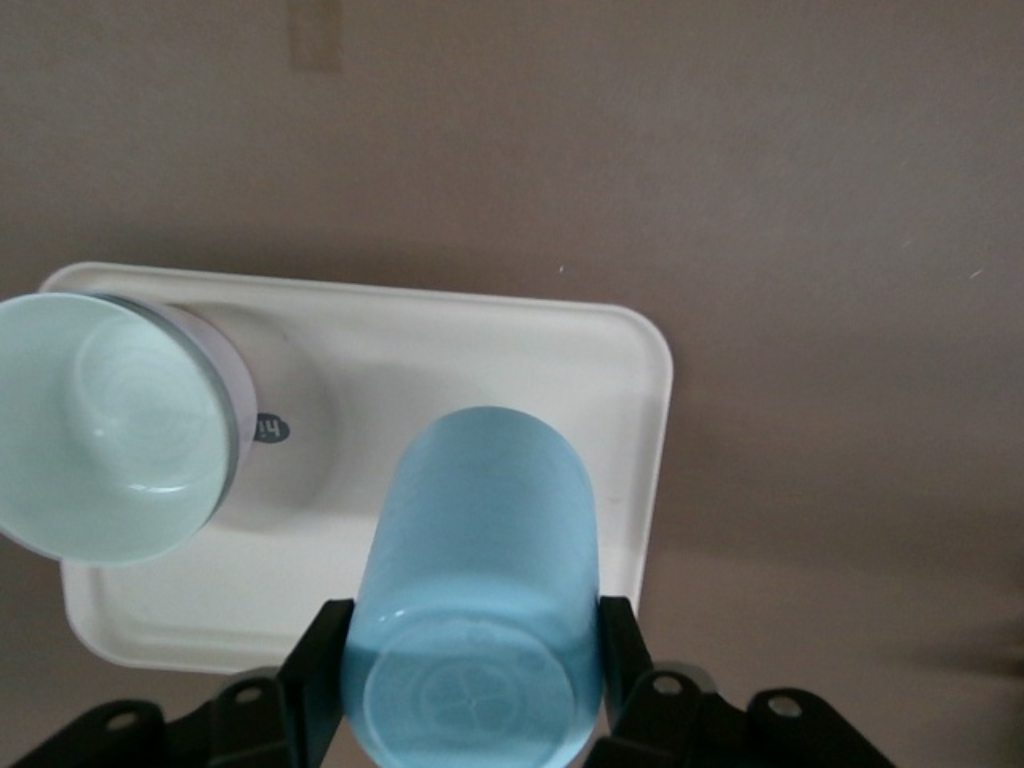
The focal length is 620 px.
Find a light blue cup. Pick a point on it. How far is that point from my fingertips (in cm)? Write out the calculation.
Where the fingertips would meet: at (478, 625), depth ≈ 16.4 cm
Light blue cup: at (476, 584), depth ≈ 12.8 cm
Ahead = object depth - fingertip depth = 12.8 - 16.4 = -3.6 cm
Right of the fingertips ≈ 0.2 cm
Down from the fingertips ≈ -2.2 cm
Distance = sqrt(ahead^2 + right^2 + down^2) = sqrt((-3.6)^2 + 0.2^2 + (-2.2)^2) = 4.2 cm
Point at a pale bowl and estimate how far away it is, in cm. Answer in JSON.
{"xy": [104, 423], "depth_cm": 29.8}
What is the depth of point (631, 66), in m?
0.271
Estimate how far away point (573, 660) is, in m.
0.128
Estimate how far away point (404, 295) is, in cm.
29.7
